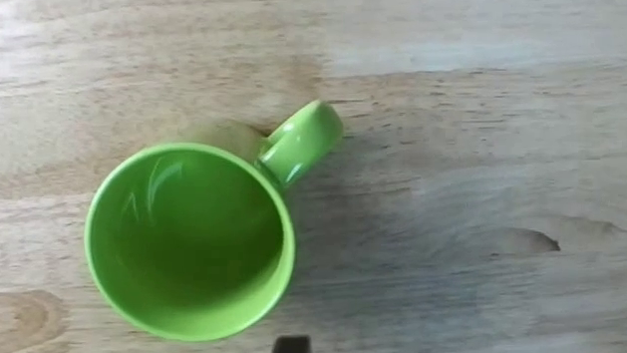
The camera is 39.0cm above the table.
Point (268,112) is 0.0cm above the table.
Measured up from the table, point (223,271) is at 1.8cm.
